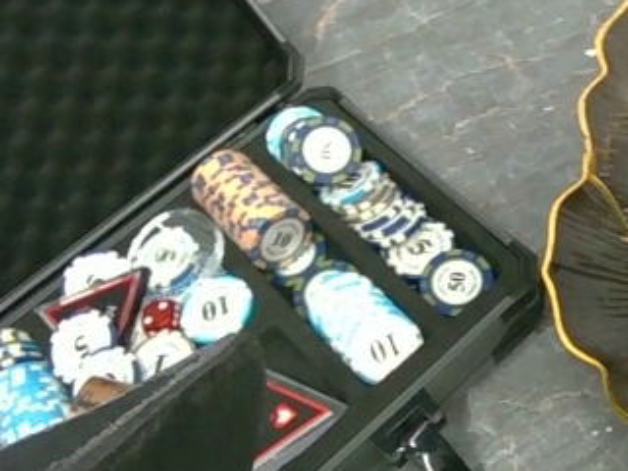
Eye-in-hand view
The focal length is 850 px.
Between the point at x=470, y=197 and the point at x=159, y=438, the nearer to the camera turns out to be the point at x=159, y=438.
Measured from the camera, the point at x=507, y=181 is 52.1 cm away.
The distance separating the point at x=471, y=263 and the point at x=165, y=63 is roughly 23.6 cm.
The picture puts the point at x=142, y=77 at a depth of 55.8 cm.
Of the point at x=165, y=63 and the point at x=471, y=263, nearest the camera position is the point at x=471, y=263.
